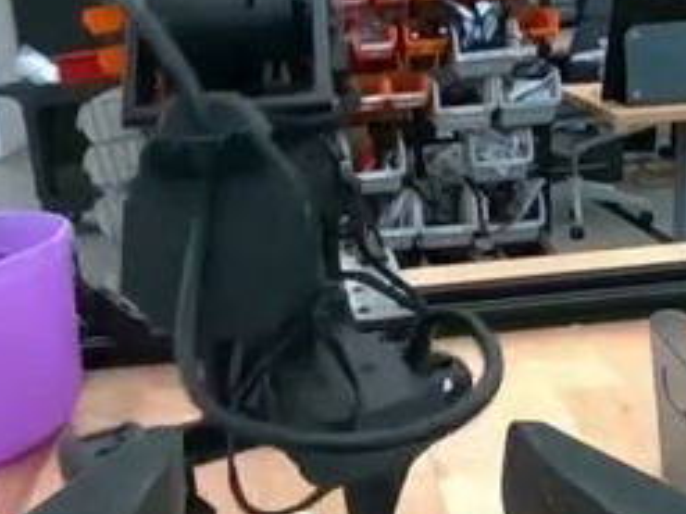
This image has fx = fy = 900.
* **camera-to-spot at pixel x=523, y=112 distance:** 2.4 m.
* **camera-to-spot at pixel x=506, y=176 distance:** 2.4 m.
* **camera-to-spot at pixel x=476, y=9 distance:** 2.3 m.
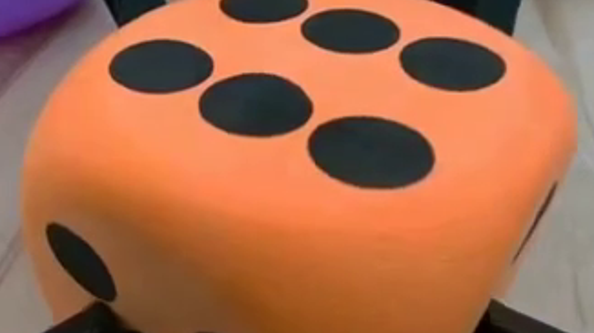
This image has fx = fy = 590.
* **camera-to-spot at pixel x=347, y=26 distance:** 0.1 m.
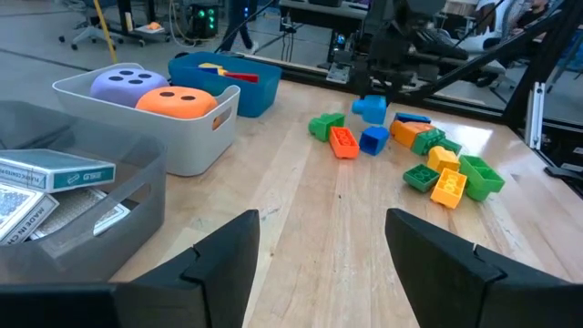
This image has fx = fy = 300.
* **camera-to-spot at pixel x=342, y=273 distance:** 0.3 m.
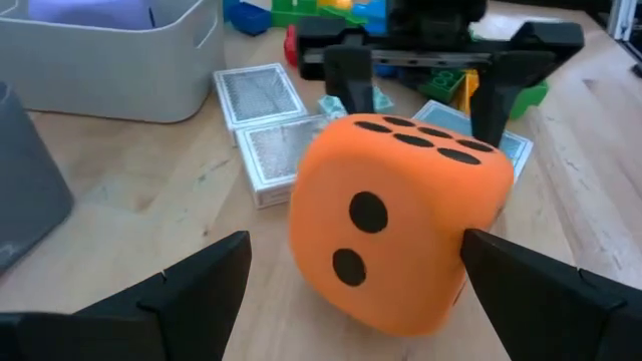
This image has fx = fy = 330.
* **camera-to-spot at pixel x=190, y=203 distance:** 0.2 m.
